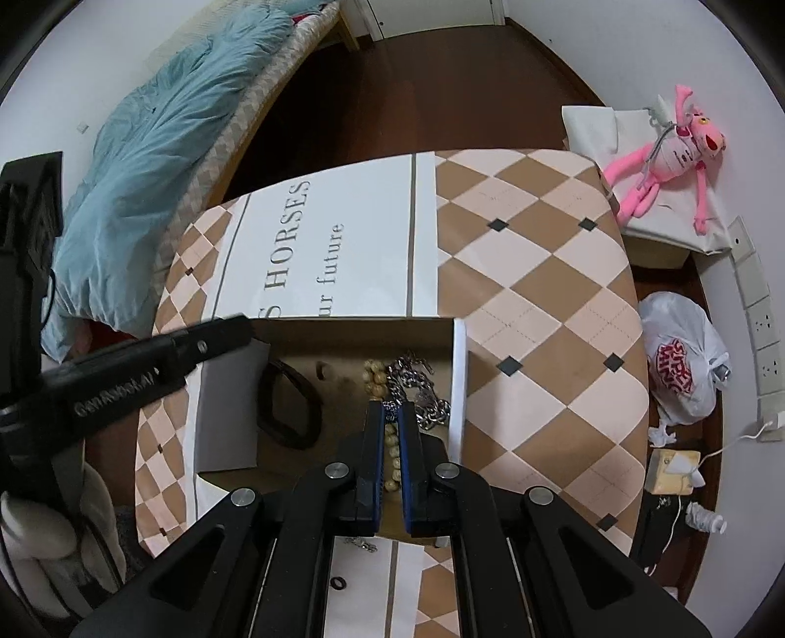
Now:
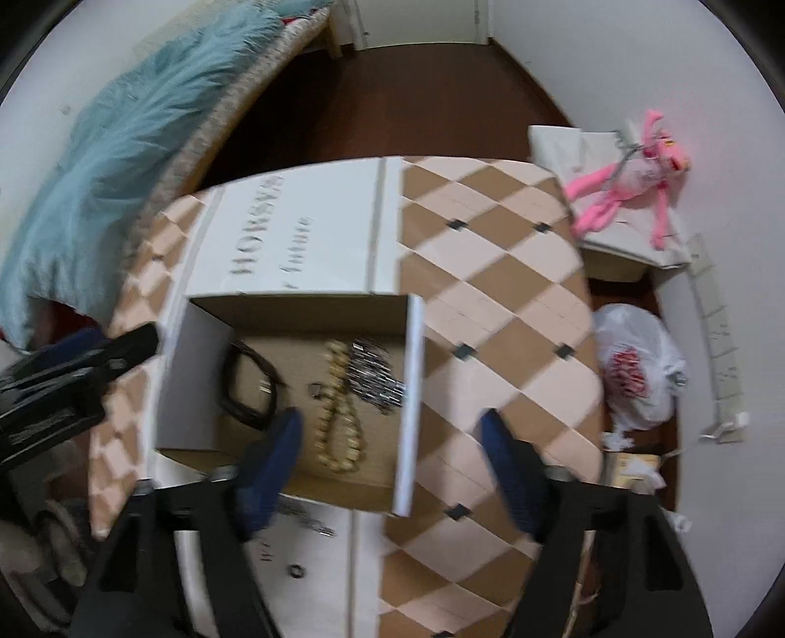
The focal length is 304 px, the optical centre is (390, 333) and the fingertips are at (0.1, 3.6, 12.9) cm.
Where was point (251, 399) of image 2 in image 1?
[290, 419]
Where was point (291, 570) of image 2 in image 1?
[334, 582]
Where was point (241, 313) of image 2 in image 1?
[279, 332]
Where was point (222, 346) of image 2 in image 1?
[260, 365]
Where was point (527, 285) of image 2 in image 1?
[574, 290]
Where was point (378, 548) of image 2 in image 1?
[418, 563]
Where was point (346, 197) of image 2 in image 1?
[378, 199]
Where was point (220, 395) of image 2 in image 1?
[258, 415]
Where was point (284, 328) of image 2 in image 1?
[322, 344]
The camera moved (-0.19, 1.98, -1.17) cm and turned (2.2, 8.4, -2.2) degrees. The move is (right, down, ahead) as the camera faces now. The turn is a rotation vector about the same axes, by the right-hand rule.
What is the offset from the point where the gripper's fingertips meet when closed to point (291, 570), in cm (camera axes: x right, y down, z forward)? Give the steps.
Same point in image 1: (334, 582)
Lens distortion: too large to triangulate
Depth: about 18.0 cm
Right of the camera: about -8.0 cm
Down from the camera: about 19.2 cm
From the fingertips = (right, down, depth) - fingertips = (-8.0, 19.2, 18.0) - (0.1, 3.6, 12.9) = (-8.1, 15.6, 5.1) cm
Would the fingertips close on that exact spot? no
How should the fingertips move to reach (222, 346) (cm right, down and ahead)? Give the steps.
Same point in image 1: (260, 365)
Lens distortion: large, but it mostly cancels out here
Corrected for the turn = (260, 365) rotated by (-2.2, -8.4, 2.2) degrees = (201, 374)
Parallax in y = 374 - 346 = 28 px
Pixels from centre = 374 - 333 = 41 px
Depth = (focal length * move down - pixels from centre * move ahead) / parallax = (304 * 1.98 - 41 * (-1.17)) / 28 = (601.92 - (-47.97)) / 28 = 649.89 / 28 = 23.2 cm
Right of the camera: about -14.4 cm
Down from the camera: about 1.1 cm
From the fingertips = (right, down, depth) - fingertips = (-14.4, 1.1, 23.2) - (0.1, 3.6, 12.9) = (-14.5, -2.5, 10.3) cm
Would the fingertips close on that exact spot? no
